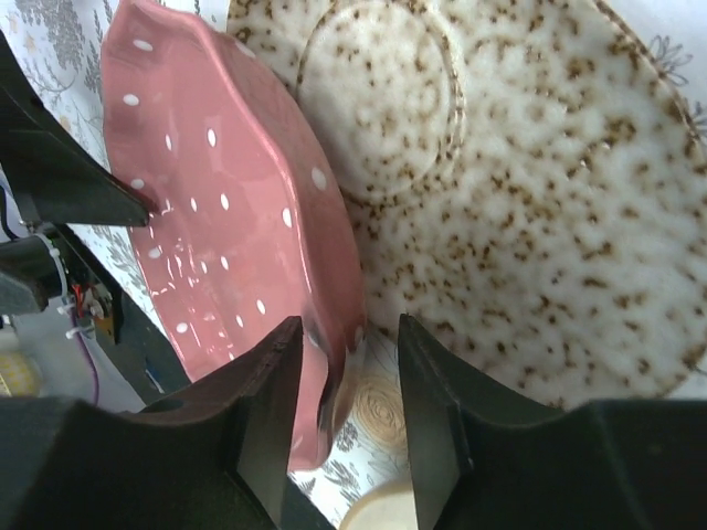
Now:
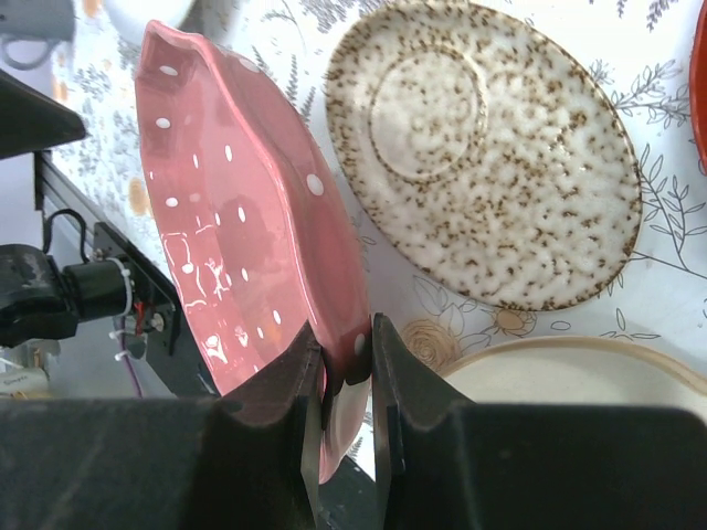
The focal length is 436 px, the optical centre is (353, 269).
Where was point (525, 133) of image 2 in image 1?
[526, 145]
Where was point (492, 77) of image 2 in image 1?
[473, 46]
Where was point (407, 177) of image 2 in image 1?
[353, 194]
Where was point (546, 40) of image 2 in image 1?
out of view
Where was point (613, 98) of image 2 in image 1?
[688, 92]
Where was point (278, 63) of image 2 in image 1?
[179, 10]
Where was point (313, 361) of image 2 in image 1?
on the gripper
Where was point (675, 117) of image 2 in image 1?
out of view
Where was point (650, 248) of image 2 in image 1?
out of view
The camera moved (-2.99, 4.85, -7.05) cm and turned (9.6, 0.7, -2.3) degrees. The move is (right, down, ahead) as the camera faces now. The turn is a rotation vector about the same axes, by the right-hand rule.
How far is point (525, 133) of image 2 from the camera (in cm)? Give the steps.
Same point in image 1: (526, 145)
Lens distortion: small
Without the rotation = (526, 145) rotated by (-9.6, -0.7, 2.3) degrees = (518, 228)
Disparity in y = 228 − 133 = 95 px
Pixels from centre = 228 − 269 = -41 px
Depth = (focal length × move down − pixels from centre × move ahead) ÷ disparity = (436 × 4.85 − (-41) × (-7.05)) ÷ 95 = (2114.6 − 289.05) ÷ 95 = 1825.55 ÷ 95 = 19.2 cm
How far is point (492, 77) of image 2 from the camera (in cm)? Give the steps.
Same point in image 1: (473, 46)
Lens distortion: small
Without the rotation = (473, 46) rotated by (-9.6, -0.7, 2.3) degrees = (466, 137)
Disparity in y = 137 − 77 = 60 px
Pixels from centre = 137 − 269 = -132 px
Depth = (focal length × move down − pixels from centre × move ahead) ÷ disparity = (436 × 4.85 − (-132) × (-7.05)) ÷ 60 = (2114.6 − 930.6) ÷ 60 = 1184 ÷ 60 = 19.7 cm
